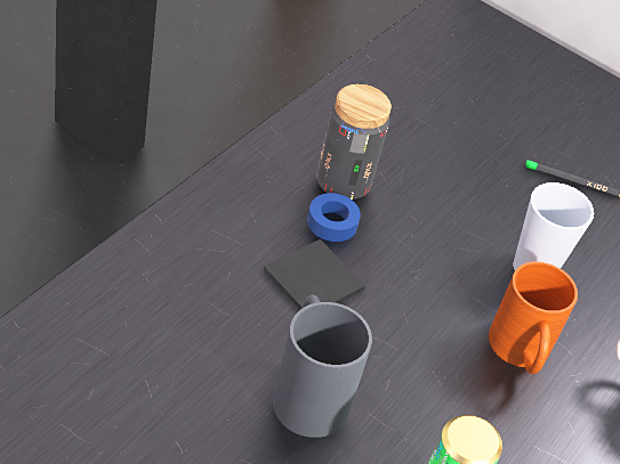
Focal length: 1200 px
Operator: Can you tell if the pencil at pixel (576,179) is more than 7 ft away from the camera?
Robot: No
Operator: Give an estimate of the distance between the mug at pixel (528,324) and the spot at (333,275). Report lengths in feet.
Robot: 0.7
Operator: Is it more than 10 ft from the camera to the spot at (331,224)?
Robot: No
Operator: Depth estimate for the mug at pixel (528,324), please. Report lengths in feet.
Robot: 3.9
